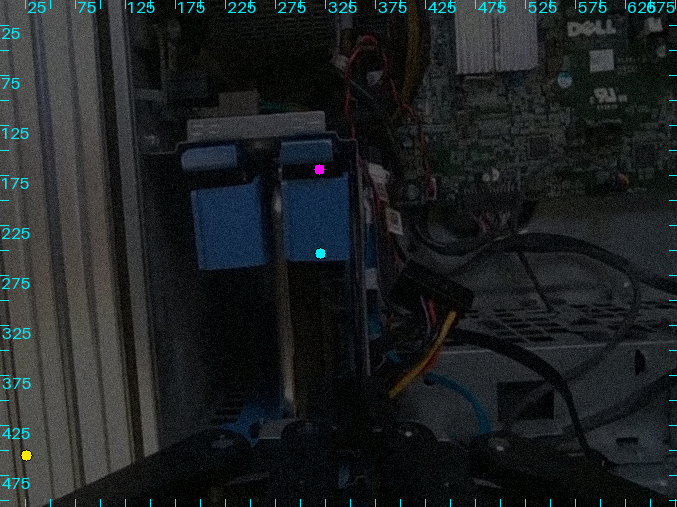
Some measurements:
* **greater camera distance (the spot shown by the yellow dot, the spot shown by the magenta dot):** spot shown by the yellow dot
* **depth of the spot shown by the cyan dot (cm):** 17
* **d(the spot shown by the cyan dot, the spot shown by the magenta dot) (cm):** 3
